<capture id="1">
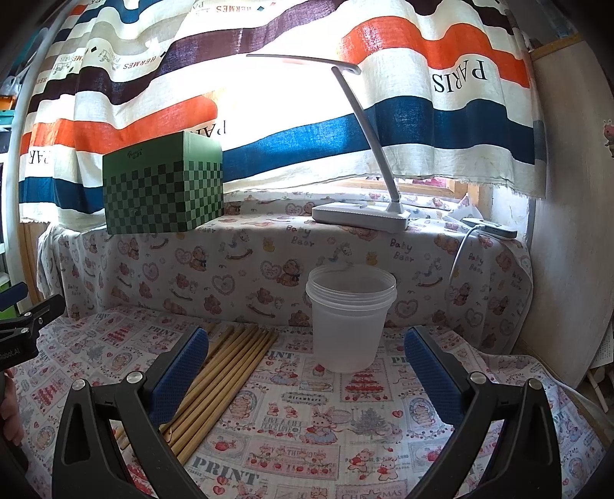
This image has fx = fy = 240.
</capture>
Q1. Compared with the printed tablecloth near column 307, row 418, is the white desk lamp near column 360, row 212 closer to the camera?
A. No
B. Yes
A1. A

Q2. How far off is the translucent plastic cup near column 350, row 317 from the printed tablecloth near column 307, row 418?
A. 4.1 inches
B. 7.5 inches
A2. A

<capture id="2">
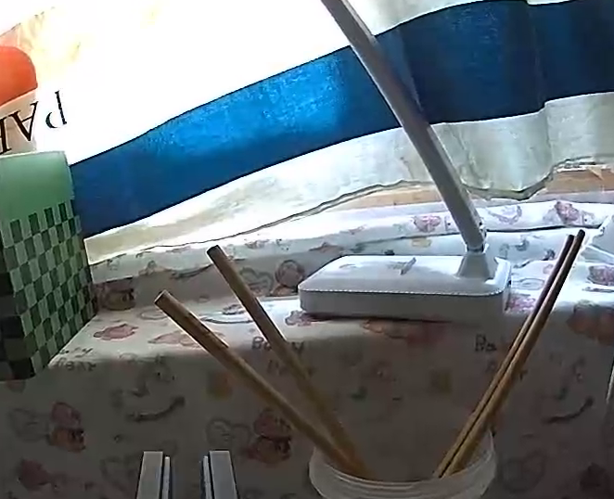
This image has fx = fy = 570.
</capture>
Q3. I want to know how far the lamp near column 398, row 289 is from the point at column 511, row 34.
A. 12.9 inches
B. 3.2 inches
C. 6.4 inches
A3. C

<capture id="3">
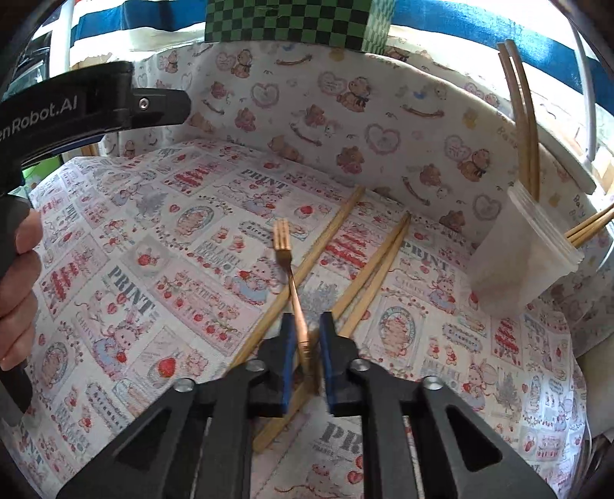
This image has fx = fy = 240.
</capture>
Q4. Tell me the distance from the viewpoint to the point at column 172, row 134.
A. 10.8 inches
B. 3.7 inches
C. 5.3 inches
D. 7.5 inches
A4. A

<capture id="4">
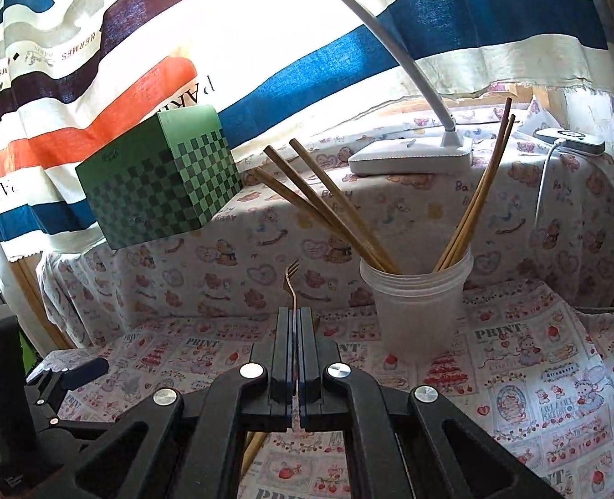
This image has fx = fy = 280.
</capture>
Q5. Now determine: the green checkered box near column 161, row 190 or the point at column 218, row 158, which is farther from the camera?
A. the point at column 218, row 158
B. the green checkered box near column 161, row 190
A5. A

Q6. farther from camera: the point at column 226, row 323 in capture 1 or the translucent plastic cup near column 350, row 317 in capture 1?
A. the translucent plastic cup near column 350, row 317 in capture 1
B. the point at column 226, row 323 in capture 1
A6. B

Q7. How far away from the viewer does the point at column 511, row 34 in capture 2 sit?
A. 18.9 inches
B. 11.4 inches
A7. B

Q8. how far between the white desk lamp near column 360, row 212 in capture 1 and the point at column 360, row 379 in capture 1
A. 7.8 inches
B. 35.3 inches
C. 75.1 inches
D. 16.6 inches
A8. A

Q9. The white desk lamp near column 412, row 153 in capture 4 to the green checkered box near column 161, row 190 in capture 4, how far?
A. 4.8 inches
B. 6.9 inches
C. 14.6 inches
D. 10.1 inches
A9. D

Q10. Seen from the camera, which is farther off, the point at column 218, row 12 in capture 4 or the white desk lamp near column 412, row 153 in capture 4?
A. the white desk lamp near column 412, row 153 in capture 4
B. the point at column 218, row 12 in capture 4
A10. B

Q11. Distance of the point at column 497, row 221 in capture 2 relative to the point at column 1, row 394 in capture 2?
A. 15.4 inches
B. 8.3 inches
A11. A

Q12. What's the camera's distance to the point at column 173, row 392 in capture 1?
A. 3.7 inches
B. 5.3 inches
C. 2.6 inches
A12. C

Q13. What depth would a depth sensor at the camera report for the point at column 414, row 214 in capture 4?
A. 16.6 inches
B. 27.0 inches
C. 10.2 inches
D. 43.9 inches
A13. C

